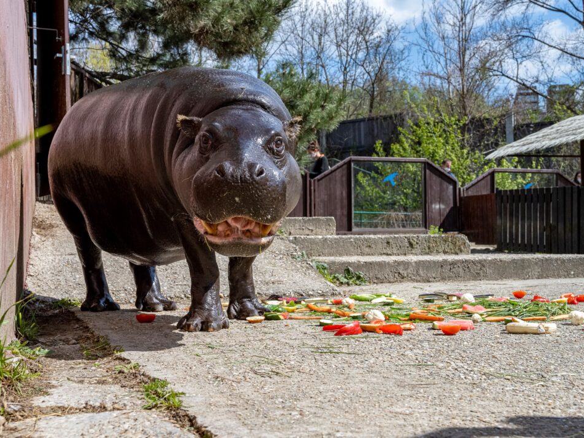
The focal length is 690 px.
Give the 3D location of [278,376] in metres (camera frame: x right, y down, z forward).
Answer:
(-0.05, 0.59, 2.57)

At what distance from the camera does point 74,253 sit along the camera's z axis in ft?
19.5

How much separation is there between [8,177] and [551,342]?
8.79 ft

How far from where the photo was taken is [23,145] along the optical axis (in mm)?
4661

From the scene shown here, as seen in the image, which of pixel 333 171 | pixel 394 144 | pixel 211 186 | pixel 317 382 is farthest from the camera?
pixel 394 144

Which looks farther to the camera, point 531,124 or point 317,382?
point 531,124

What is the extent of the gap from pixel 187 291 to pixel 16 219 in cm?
212

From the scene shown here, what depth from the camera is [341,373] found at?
8.62ft

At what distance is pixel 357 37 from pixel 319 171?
58.2ft

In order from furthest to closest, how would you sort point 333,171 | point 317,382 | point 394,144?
point 394,144
point 333,171
point 317,382

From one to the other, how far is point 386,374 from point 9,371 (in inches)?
53.7

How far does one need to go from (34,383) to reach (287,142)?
1.63m

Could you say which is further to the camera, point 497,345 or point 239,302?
point 239,302

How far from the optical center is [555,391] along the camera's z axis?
228 centimetres

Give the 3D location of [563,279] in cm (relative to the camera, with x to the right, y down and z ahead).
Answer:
(290, 65, 724)

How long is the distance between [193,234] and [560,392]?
2.09m

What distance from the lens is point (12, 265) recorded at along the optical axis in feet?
10.3

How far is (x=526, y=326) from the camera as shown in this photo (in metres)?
3.65

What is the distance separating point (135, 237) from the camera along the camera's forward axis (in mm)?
4172

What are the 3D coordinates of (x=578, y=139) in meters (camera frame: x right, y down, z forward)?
(5.39, -1.50, 12.75)

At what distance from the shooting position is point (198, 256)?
3707 mm

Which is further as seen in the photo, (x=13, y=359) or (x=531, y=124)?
(x=531, y=124)

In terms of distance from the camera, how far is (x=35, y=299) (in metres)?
4.98
